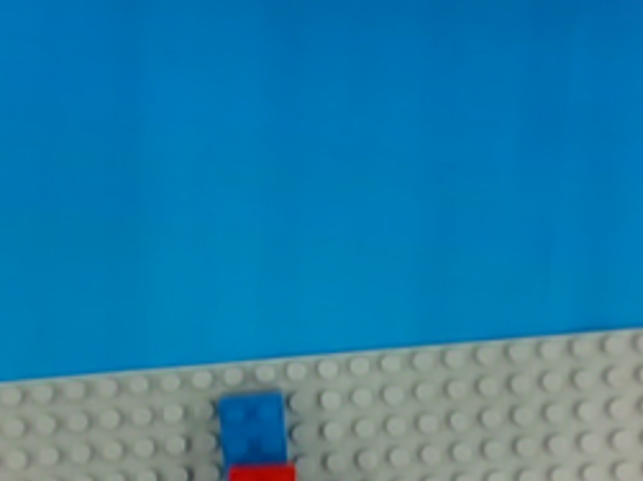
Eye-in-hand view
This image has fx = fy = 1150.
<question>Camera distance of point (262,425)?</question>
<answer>0.282 meters</answer>
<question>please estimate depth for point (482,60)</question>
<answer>0.295 meters</answer>
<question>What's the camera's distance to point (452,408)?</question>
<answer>0.293 meters</answer>
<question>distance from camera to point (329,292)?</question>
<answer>0.293 meters</answer>
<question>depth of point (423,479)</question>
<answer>0.293 meters</answer>
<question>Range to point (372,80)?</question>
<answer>0.294 meters</answer>
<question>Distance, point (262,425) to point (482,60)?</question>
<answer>0.107 meters</answer>
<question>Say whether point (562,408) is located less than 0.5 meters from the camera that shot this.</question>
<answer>yes</answer>
